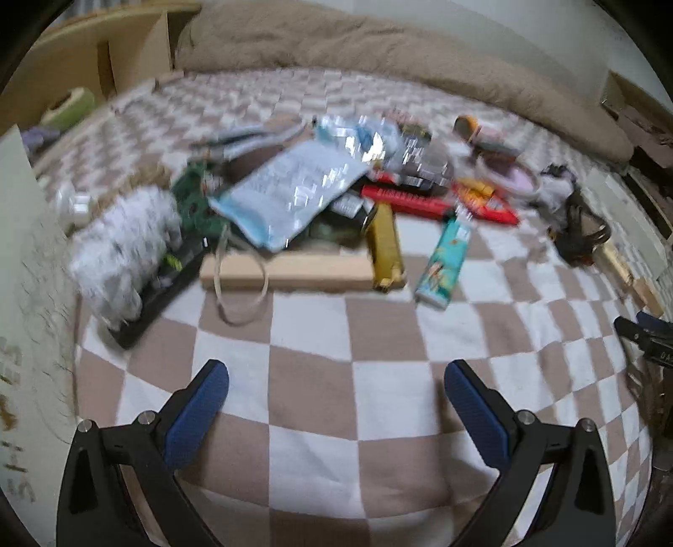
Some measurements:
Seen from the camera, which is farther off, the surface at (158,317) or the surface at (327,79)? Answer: the surface at (327,79)
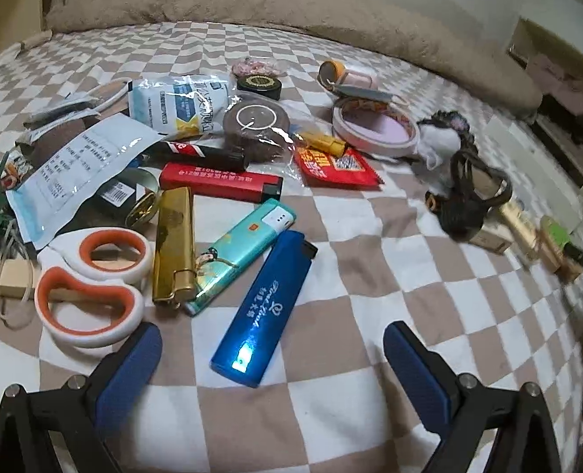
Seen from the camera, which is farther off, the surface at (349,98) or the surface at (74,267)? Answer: the surface at (349,98)
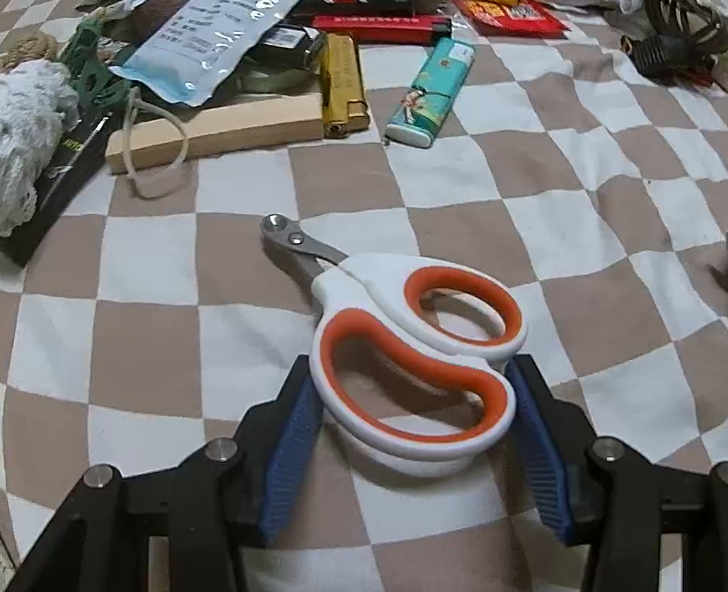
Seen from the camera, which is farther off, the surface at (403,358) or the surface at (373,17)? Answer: the surface at (373,17)
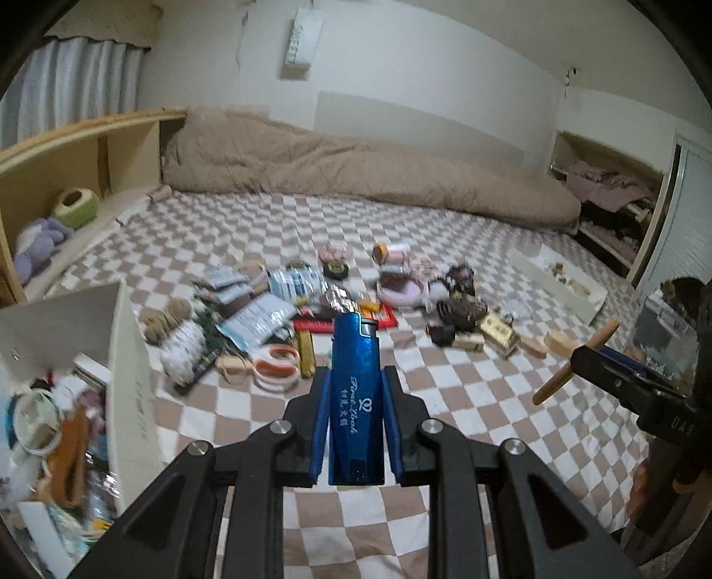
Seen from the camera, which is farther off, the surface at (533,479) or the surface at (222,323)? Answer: the surface at (222,323)
